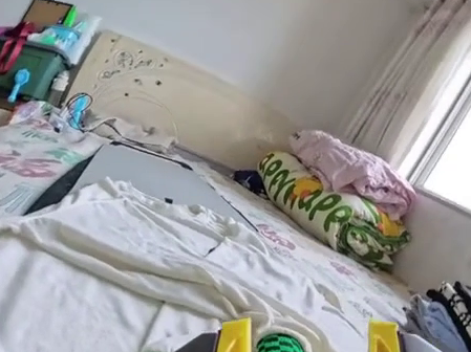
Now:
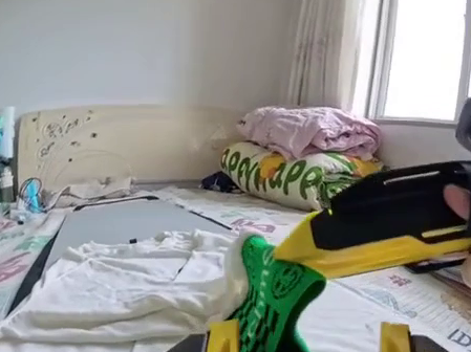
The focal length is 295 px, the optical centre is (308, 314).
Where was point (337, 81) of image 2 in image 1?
[396, 137]
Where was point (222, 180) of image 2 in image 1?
[254, 180]
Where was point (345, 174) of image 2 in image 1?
[370, 224]
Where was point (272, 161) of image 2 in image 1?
[308, 184]
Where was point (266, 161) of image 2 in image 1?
[303, 182]
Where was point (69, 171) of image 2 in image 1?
[120, 104]
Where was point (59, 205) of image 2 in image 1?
[98, 132]
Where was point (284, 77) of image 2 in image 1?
[350, 112]
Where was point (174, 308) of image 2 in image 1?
[215, 288]
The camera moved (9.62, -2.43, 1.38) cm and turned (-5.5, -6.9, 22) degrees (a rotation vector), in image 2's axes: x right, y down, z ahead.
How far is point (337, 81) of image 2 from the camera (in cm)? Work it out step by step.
Match in image 1: (396, 137)
Lens distortion: too large to triangulate
Estimated depth ≈ 185.0 cm
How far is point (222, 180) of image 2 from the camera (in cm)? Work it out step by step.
Match in image 1: (254, 180)
Lens distortion: too large to triangulate
Estimated depth ≈ 215.2 cm
